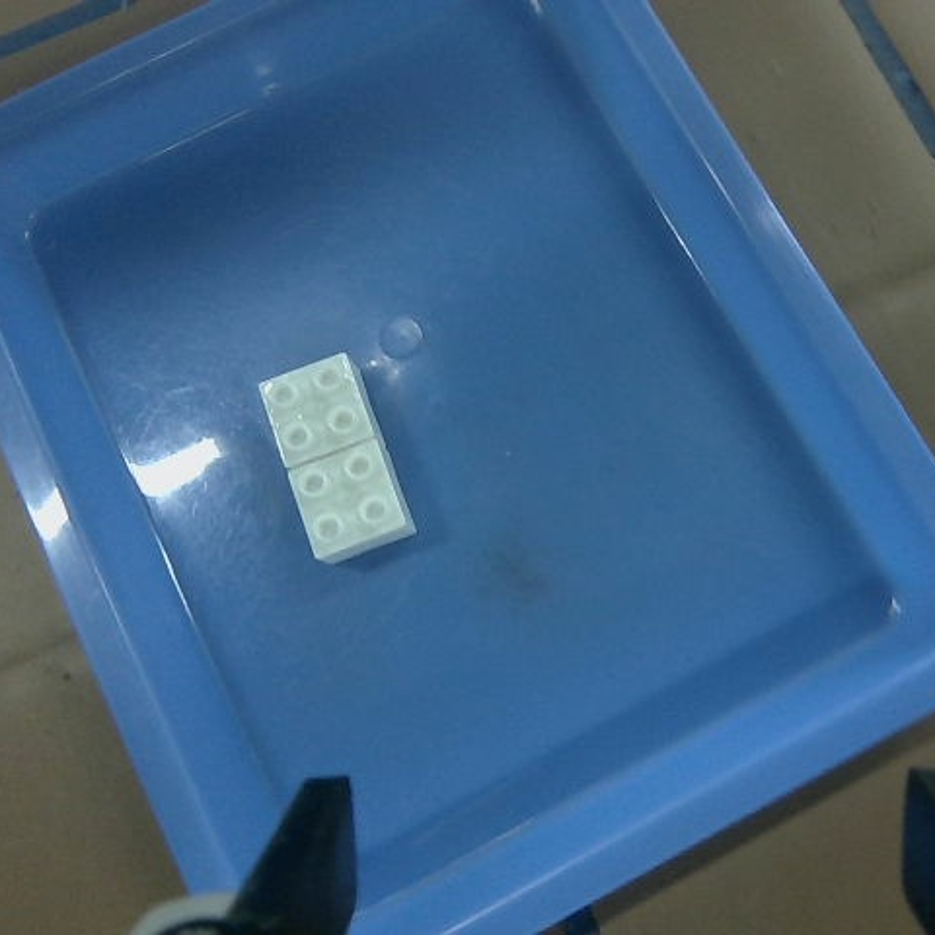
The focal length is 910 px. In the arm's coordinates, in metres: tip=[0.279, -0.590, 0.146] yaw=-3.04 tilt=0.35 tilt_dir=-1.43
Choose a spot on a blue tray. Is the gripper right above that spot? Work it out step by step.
Blue tray: at (694, 573)
Where the gripper would land: (603, 746)
Error right in the image ≈ 0.033 m
Error up in the image ≈ 0.057 m
Image right, in the arm's axes = (cos(yaw), sin(yaw)) = (cos(-3.04), sin(-3.04)) = (-0.995, -0.101)
Image up, in the arm's axes = (-sin(yaw), cos(yaw)) = (0.101, -0.995)
Move = error right × image right + error up × image up = 0.033 × (-0.995, -0.101) + 0.057 × (0.101, -0.995) = (-0.027, -0.060) m
Goal = tip + move = (0.279, -0.590) + (-0.027, -0.060) = (0.252, -0.650) m
Distance to move = √((-0.027)² + (-0.060)²) = 0.066 m
Lined up (within 0.02 m)? 0.066 ≥ 0.02, so no
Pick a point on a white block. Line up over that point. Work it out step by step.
White block: at (351, 505)
Where the gripper would land: (603, 746)
Error right in the image ≈ -0.082 m
Error up in the image ≈ 0.080 m
Image right, in the arm's axes = (cos(yaw), sin(yaw)) = (cos(-3.04), sin(-3.04)) = (-0.995, -0.101)
Image up, in the arm's axes = (-sin(yaw), cos(yaw)) = (0.101, -0.995)
Move = error right × image right + error up × image up = -0.082 × (-0.995, -0.101) + 0.080 × (0.101, -0.995) = (0.090, -0.071) m
Goal = tip + move = (0.279, -0.590) + (0.090, -0.071) = (0.369, -0.661) m
Distance to move = √(0.090² + (-0.071)²) = 0.115 m
Lined up already (within 0.02 m)? 0.115 ≥ 0.02, so no
